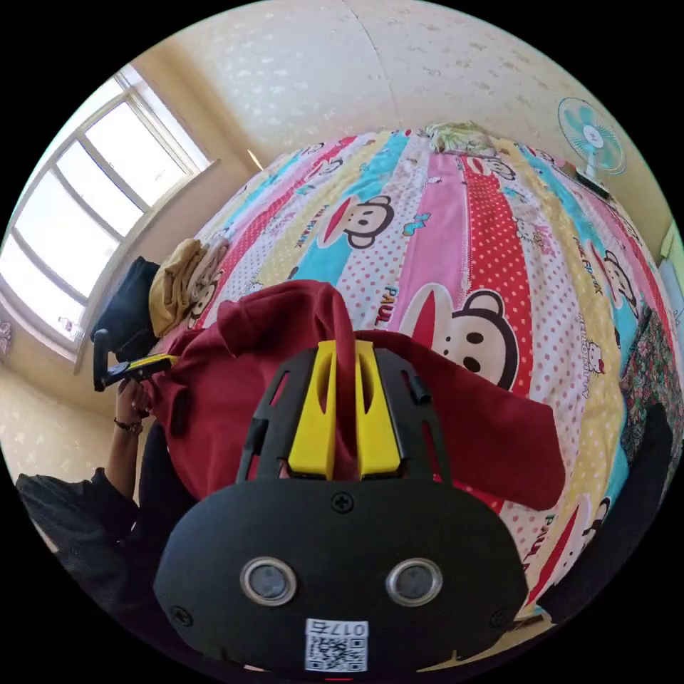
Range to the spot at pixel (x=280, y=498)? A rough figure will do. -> 4 cm
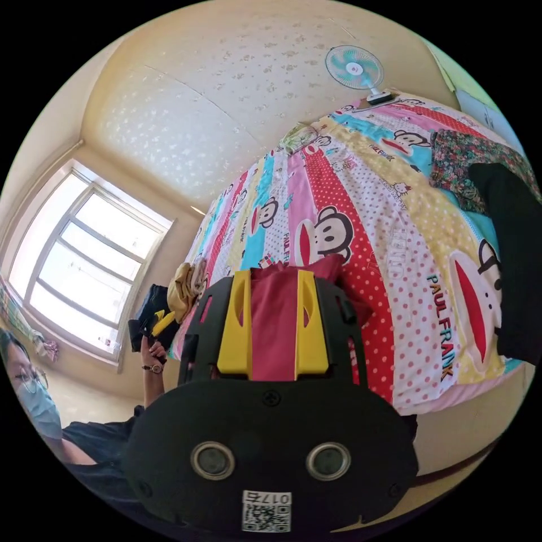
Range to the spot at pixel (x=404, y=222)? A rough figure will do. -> 24 cm
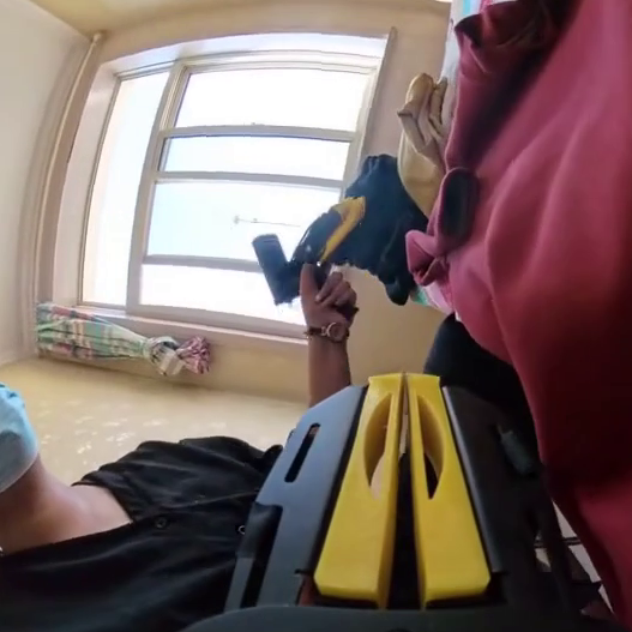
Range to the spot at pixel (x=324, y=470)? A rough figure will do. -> 8 cm
